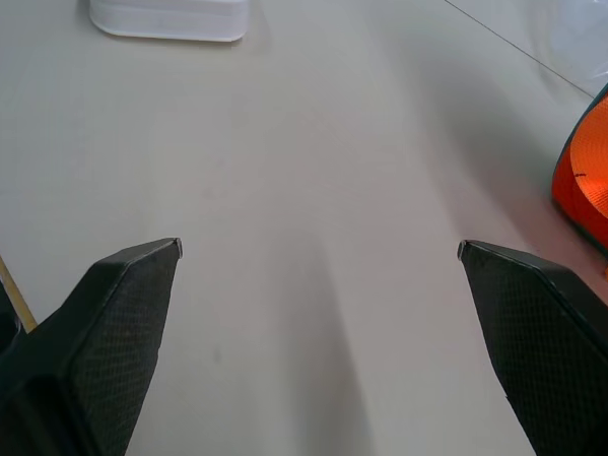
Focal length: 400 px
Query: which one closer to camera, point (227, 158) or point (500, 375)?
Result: Point (500, 375)
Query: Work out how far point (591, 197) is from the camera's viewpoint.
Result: About 200 mm
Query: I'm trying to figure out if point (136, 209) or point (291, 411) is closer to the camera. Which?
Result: Point (291, 411)
